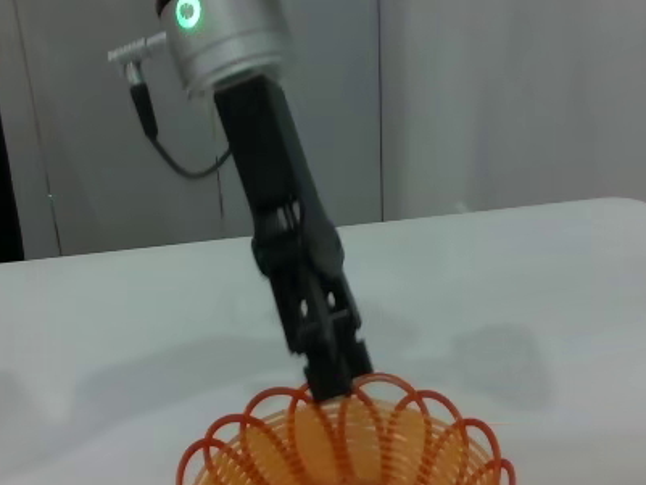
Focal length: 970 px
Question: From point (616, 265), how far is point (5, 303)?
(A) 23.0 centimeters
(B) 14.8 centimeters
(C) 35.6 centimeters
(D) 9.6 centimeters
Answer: (C) 35.6 centimeters

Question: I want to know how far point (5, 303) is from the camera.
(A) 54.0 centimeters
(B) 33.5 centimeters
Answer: (A) 54.0 centimeters

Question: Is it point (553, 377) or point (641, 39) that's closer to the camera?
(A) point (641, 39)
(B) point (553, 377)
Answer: (B) point (553, 377)

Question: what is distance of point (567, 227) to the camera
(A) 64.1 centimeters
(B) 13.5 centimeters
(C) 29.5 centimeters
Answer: (A) 64.1 centimeters

